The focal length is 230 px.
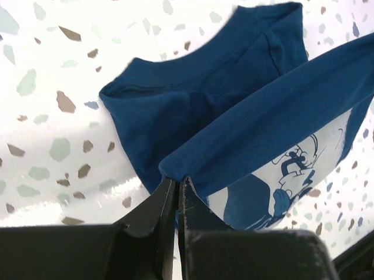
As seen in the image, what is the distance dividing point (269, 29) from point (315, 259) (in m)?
0.283

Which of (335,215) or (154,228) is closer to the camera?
(154,228)

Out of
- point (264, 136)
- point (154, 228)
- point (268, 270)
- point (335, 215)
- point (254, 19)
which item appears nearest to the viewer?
point (268, 270)

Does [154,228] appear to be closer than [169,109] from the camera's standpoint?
Yes

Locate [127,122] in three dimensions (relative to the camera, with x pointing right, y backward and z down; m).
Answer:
(-0.055, -0.214, -0.016)

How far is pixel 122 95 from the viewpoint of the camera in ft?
0.701

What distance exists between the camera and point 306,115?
175mm

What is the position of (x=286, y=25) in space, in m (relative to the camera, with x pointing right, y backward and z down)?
(0.118, -0.269, -0.137)

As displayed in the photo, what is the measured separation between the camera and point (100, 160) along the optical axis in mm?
213

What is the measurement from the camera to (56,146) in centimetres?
19.9

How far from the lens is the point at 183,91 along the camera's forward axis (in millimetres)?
234

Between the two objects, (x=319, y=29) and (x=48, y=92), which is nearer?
(x=48, y=92)

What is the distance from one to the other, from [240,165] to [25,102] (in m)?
0.179

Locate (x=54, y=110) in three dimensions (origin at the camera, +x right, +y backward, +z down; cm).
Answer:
(-11.3, -19.6, -2.5)

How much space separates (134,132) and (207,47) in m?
0.119

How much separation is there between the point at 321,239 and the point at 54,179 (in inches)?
14.22

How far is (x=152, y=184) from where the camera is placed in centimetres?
23.0

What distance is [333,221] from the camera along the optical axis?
341 mm

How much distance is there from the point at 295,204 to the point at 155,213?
11.10 inches

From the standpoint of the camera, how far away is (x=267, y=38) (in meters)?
0.262

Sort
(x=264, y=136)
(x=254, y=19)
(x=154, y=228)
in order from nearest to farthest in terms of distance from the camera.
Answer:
(x=154, y=228) < (x=264, y=136) < (x=254, y=19)

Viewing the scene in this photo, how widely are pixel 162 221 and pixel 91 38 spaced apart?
0.187 meters

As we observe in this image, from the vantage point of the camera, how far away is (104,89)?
0.208 metres
